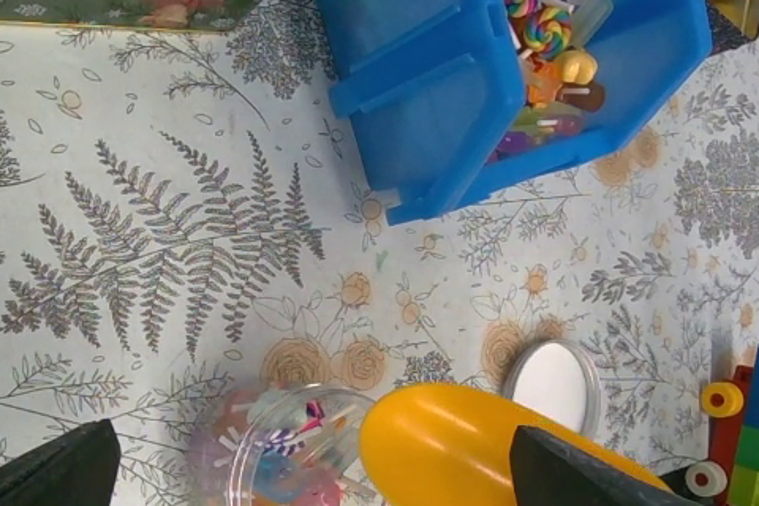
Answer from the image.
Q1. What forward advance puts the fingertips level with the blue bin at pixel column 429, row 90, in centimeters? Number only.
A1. 19.2

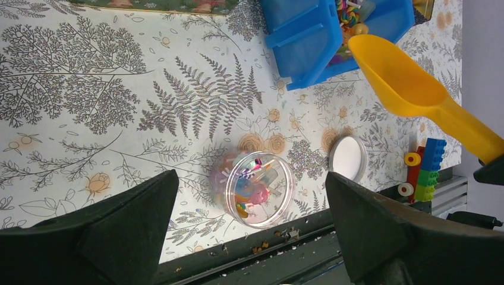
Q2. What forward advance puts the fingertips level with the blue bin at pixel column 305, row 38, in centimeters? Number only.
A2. 18.7

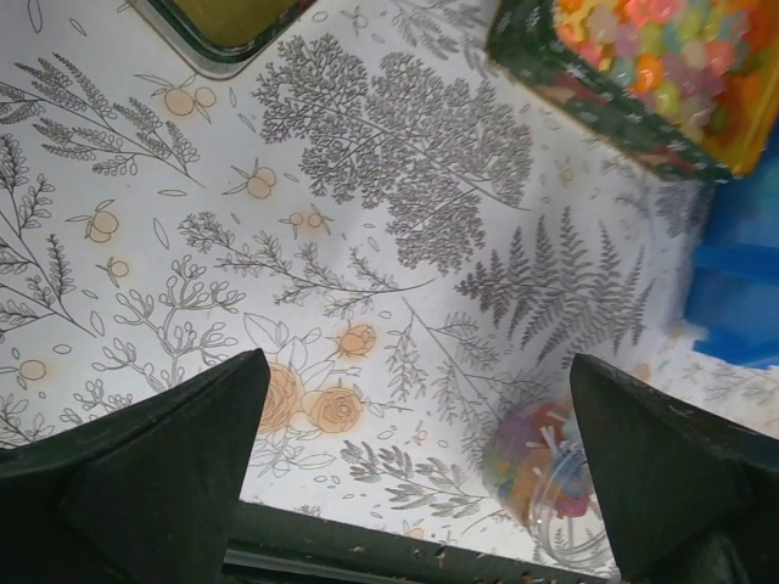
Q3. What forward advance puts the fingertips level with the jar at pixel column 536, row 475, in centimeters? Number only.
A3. 3.1

